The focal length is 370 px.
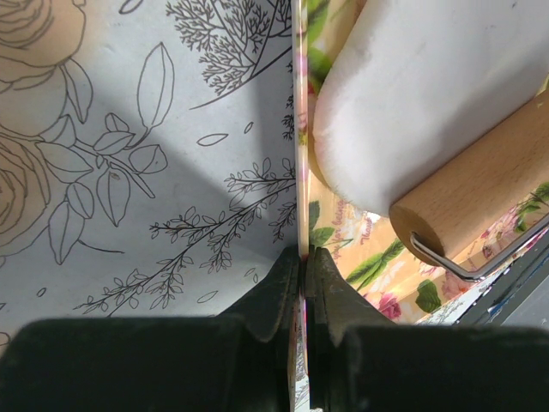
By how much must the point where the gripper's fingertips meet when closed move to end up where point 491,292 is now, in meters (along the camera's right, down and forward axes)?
(0.187, 0.060, 0.172)

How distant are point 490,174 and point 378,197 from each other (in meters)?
0.045

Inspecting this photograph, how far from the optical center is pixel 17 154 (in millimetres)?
87

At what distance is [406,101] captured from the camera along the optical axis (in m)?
0.119

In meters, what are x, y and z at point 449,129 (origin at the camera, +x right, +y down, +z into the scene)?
(0.068, -0.030, 0.137)

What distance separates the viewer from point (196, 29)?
9.0cm

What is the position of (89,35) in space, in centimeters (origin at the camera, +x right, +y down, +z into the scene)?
(-3.8, -3.6, 8.1)

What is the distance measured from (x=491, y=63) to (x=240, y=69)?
3.77 inches

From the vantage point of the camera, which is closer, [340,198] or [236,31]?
[236,31]

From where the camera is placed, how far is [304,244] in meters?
0.131

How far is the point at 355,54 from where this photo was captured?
0.104 metres

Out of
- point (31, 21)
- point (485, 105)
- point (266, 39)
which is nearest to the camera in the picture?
point (31, 21)

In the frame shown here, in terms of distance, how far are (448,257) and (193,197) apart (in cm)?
9.6

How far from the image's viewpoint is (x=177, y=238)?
0.392 feet

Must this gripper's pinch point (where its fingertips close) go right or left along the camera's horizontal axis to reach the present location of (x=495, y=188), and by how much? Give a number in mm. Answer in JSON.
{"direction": "right", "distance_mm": 73}

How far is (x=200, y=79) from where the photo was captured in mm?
97

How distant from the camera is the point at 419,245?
141mm

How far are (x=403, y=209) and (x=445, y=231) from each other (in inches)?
0.69

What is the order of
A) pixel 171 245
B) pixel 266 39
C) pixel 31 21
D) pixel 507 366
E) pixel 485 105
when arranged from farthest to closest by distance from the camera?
pixel 485 105 → pixel 171 245 → pixel 266 39 → pixel 31 21 → pixel 507 366

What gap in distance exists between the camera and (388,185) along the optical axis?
138mm

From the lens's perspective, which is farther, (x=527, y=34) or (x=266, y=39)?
(x=527, y=34)

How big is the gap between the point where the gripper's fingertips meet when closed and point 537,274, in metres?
0.350

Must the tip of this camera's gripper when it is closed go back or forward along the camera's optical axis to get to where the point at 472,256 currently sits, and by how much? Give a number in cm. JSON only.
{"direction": "forward", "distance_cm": 7.6}

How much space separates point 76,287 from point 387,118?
108 mm

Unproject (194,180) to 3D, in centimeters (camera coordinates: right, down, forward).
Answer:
(-2.3, -0.7, 11.1)

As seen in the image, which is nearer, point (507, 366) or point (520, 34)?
point (507, 366)

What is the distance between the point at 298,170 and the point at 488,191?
7.7 centimetres
